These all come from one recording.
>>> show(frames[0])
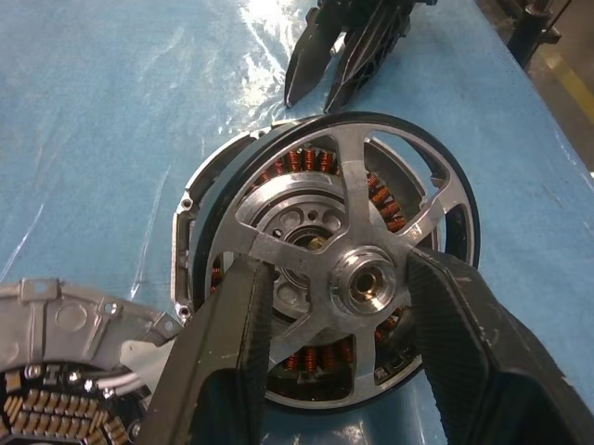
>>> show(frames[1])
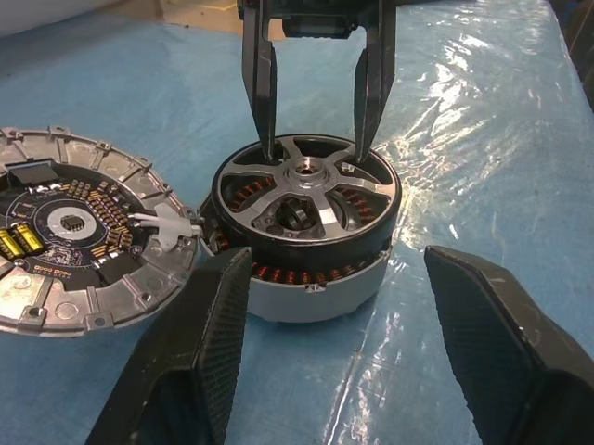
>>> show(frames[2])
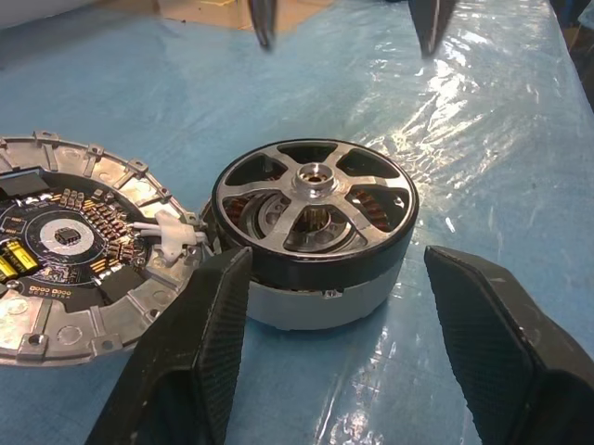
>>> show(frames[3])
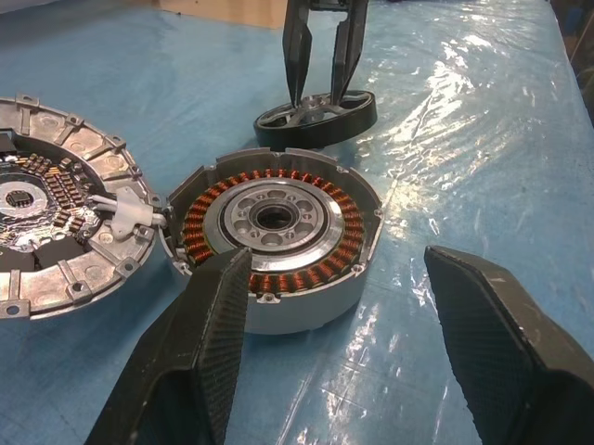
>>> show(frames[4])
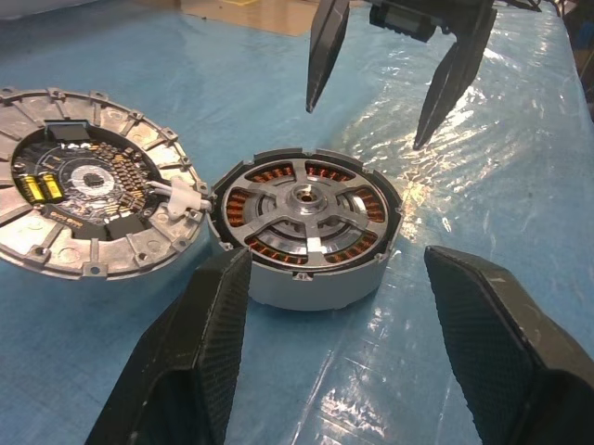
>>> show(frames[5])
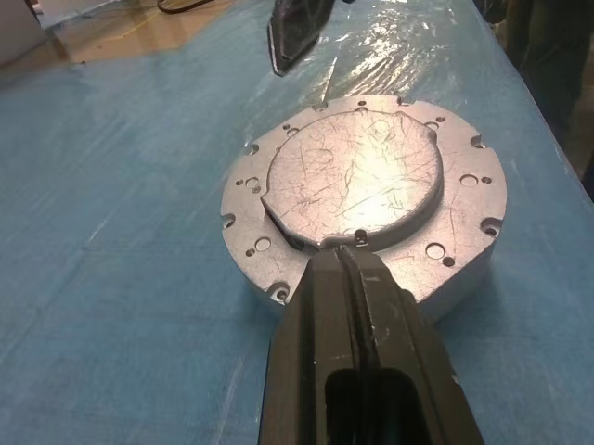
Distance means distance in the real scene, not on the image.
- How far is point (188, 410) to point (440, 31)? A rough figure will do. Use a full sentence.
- The straight-line distance between point (188, 410) and point (440, 31) is 33 centimeters.
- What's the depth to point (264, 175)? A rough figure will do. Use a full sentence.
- Looking through the camera, point (264, 175) is about 14 centimeters away.
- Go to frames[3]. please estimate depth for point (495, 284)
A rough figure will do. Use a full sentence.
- The z-distance from the camera to point (495, 284) is 7 centimeters.
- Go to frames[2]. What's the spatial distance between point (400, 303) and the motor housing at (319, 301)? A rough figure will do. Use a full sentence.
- The direct distance between point (400, 303) and the motor housing at (319, 301) works out to 5 centimeters.
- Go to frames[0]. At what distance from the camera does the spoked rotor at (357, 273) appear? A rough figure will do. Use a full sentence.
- In camera coordinates, the spoked rotor at (357, 273) has a depth of 9 centimeters.
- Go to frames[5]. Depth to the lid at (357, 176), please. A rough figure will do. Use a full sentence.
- The camera sees the lid at (357, 176) at a depth of 13 centimeters.
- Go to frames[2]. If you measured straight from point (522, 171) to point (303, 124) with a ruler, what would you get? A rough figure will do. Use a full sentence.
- A string stretched from point (522, 171) to point (303, 124) would measure 17 centimeters.
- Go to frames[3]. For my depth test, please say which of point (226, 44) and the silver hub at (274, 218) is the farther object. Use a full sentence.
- Measured from the camera, the farther of point (226, 44) and the silver hub at (274, 218) is point (226, 44).
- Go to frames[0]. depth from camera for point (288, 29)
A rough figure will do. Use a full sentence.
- The depth of point (288, 29) is 27 centimeters.
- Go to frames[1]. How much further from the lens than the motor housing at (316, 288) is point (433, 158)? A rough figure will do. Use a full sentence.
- The depth of point (433, 158) minus the depth of the motor housing at (316, 288) comes out to 13 centimeters.
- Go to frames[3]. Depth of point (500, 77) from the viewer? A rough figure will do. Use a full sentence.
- Point (500, 77) is at a depth of 37 centimeters.
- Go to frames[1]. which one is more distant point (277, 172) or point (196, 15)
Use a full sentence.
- Of point (277, 172) and point (196, 15), the one with the larger depth is point (196, 15).
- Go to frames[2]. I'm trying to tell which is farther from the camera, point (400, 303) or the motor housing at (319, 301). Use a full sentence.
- As for point (400, 303) and the motor housing at (319, 301), the farther away is point (400, 303).
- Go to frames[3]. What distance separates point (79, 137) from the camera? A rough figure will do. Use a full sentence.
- Point (79, 137) is at a depth of 14 centimeters.
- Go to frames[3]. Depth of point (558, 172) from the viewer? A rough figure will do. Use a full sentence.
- Along the camera's viewing axis, point (558, 172) is 25 centimeters out.
